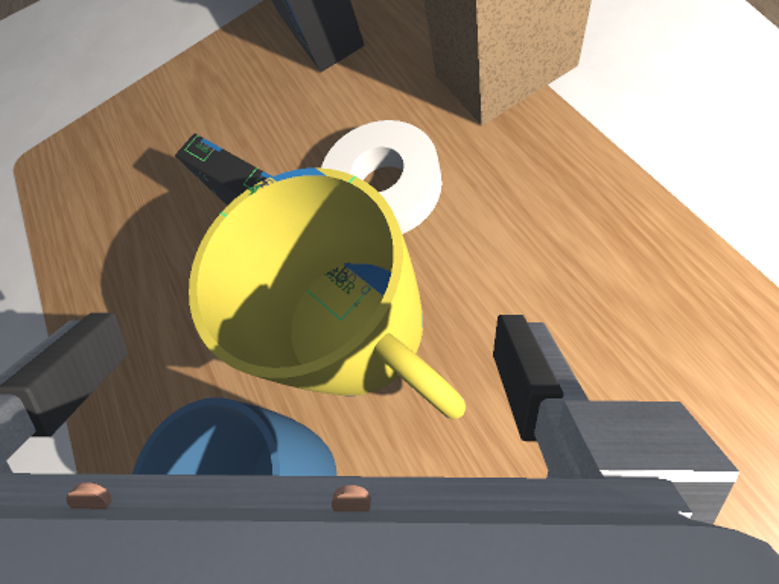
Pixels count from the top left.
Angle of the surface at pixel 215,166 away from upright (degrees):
89
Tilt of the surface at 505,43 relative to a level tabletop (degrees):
90
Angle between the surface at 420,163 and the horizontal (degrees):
0
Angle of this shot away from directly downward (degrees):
25
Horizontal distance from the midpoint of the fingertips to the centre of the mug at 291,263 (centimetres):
4.9
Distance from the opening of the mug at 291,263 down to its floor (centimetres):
7.9
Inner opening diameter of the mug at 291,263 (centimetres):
8.1
